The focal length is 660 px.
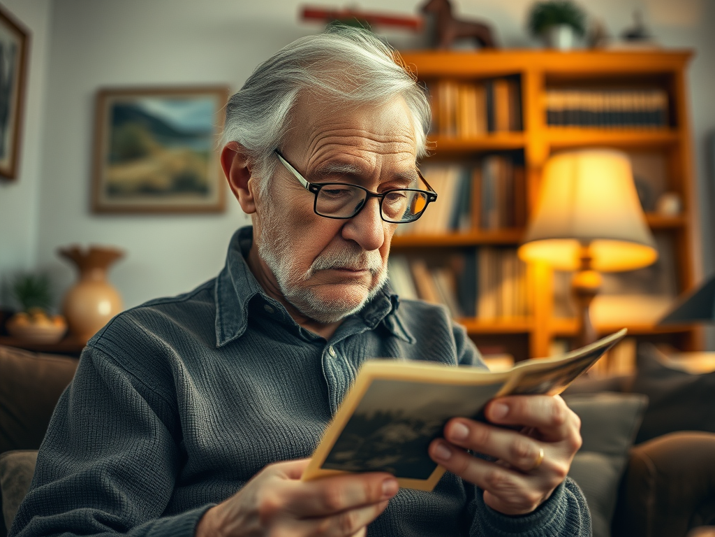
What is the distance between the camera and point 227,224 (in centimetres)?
313

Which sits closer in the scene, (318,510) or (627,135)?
(318,510)

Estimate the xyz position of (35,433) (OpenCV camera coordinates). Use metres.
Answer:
(-0.64, 0.33, 1.30)

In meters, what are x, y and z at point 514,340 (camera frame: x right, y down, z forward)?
(0.70, 0.32, 2.95)

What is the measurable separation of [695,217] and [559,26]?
105cm

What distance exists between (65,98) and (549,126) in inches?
90.7

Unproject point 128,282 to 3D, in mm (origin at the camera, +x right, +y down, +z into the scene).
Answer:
(-1082, 68, 3104)

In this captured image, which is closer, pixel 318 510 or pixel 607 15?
pixel 318 510

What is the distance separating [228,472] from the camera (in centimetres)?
93

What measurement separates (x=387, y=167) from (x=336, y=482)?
59 centimetres

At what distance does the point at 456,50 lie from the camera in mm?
2898

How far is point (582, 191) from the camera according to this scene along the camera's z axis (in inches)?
93.7

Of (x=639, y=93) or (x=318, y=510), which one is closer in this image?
(x=318, y=510)

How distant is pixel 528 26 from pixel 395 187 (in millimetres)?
2285

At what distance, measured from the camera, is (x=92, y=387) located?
2.96 ft

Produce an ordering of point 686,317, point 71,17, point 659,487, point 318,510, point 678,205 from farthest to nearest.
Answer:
1. point 71,17
2. point 678,205
3. point 686,317
4. point 659,487
5. point 318,510

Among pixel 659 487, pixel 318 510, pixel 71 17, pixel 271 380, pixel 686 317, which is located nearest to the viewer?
pixel 318 510

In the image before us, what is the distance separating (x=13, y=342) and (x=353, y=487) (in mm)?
2289

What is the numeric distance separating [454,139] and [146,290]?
5.18ft

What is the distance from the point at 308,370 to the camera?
103 centimetres

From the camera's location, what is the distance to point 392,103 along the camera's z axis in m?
1.11

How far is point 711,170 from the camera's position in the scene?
3.01 metres

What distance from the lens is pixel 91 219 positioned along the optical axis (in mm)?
3148
